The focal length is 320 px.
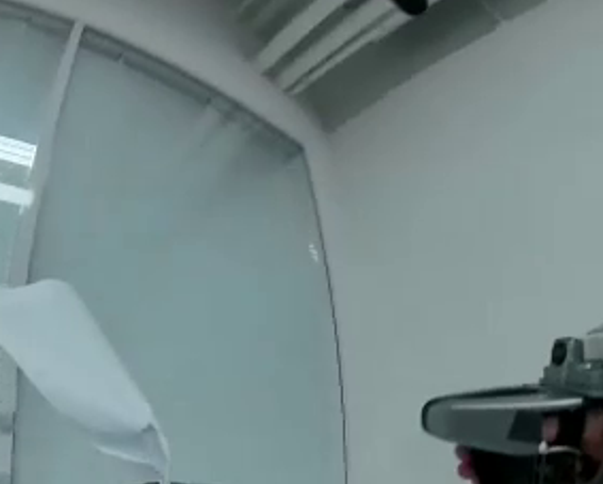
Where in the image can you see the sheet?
[60,348]

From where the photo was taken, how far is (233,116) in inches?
51.95

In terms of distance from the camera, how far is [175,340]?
26.90 inches

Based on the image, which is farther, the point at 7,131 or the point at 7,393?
the point at 7,131

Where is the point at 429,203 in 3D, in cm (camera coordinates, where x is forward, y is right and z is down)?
(144.0, 53.0, -16.8)

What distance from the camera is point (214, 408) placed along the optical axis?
27.07 inches

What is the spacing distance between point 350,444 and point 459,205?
3.265 feet

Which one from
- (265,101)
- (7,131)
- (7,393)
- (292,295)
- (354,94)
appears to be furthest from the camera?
(354,94)

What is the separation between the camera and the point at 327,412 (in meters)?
1.05

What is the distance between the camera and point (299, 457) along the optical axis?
2.810ft

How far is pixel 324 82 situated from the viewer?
2.08m

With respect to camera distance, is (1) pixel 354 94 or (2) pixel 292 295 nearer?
(2) pixel 292 295

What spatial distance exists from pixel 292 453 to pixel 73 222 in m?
0.88

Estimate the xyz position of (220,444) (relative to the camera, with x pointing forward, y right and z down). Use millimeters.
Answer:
(657, -167, 483)

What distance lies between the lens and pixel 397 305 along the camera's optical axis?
1.30 metres

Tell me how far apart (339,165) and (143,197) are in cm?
122.0

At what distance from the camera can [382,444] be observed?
1049mm

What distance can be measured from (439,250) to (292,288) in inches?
23.83
